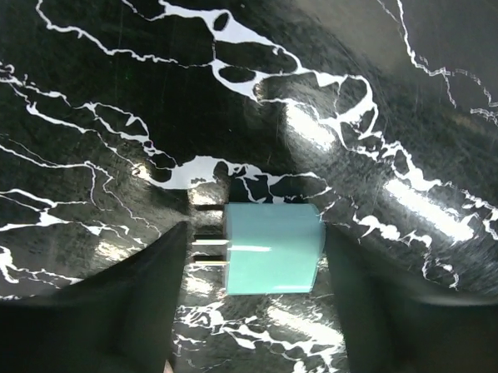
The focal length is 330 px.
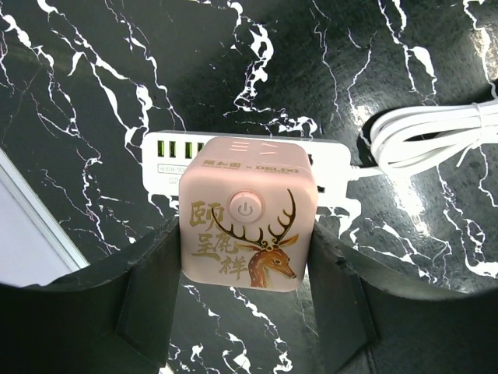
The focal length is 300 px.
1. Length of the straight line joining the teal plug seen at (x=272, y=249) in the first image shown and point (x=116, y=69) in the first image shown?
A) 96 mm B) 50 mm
A)
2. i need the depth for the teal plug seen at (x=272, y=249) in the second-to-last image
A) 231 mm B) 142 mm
B)
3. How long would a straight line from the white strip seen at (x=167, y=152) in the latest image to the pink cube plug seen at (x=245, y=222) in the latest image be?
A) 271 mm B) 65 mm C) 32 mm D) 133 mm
D)
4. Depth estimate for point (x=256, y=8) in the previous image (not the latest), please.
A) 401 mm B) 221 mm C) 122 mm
C)
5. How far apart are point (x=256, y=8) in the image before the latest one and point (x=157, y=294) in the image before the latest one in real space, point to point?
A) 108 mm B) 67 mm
A)
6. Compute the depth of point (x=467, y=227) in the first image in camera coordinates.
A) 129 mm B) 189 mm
B)
